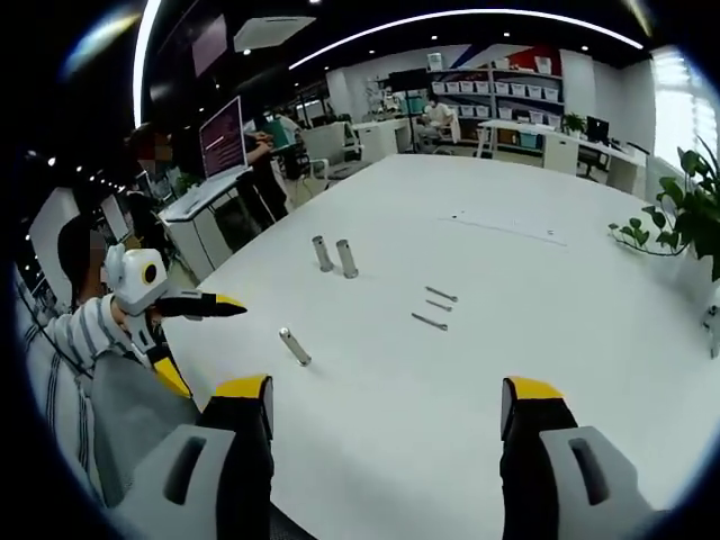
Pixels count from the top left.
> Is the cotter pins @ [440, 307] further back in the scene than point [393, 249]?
no
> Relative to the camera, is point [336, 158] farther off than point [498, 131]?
no
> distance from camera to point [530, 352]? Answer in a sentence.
Point [530, 352] sits about 233 mm away.
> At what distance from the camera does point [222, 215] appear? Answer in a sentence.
I'd estimate 1874 mm.
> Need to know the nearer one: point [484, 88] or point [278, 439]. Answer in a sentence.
Point [278, 439] is in front.
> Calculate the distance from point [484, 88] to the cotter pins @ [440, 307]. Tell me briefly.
5317 mm
